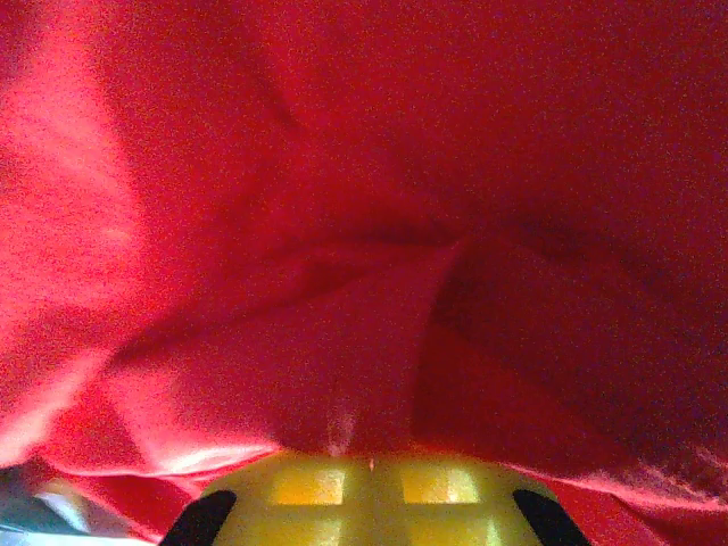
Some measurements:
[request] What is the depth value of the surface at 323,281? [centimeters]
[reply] The depth is 10.6 centimeters.
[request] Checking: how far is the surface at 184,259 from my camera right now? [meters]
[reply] Somewhere near 0.124 meters.
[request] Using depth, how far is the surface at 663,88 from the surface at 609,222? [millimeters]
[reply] About 24 millimeters, straight-line.
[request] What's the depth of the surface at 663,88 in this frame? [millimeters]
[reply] I'd estimate 73 millimeters.
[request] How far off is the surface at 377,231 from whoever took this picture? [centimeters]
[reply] Looks like 10.3 centimeters.
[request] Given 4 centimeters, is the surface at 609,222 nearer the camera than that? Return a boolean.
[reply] False
